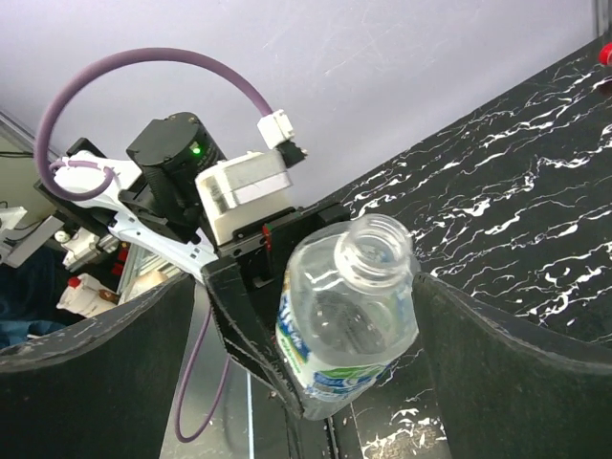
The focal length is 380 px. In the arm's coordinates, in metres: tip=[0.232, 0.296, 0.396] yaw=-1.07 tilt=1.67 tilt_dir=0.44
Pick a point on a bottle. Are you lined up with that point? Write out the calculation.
Bottle: pixel (347, 322)
Spot straight below the gripper: (327, 305)
Error right in the picture ≈ 0.005 m
Error up in the picture ≈ -0.005 m
Picture right, in the arm's axes = (cos(yaw), sin(yaw)) = (cos(-1.07), sin(-1.07)) = (0.480, -0.877)
Picture up, in the arm's axes = (-sin(yaw), cos(yaw)) = (0.877, 0.480)
Move = error right * picture right + error up * picture up = 0.005 * (0.480, -0.877) + (-0.005) * (0.877, 0.480) = (-0.002, -0.007) m
New position = tip + move = (0.232, 0.296) + (-0.002, -0.007) = (0.230, 0.289) m
Length of the move = sqrt((-0.002)^2 + (-0.007)^2) = 0.007 m
Lined up (within 0.02 m)? 0.007 < 0.02, so yes
